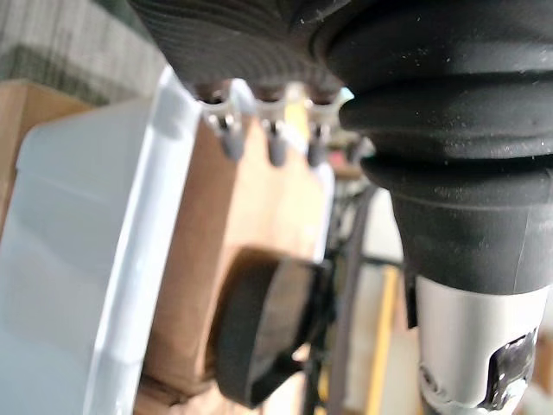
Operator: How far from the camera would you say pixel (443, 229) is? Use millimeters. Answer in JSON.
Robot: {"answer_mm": 62}
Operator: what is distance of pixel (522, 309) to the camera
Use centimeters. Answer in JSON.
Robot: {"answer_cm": 6.5}
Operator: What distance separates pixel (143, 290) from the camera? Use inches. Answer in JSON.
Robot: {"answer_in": 6.4}
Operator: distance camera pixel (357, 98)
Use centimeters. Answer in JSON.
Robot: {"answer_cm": 6.6}
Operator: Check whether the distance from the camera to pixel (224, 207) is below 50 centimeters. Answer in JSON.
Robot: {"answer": true}
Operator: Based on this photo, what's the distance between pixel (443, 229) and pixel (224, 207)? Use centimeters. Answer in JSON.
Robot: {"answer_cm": 16.9}
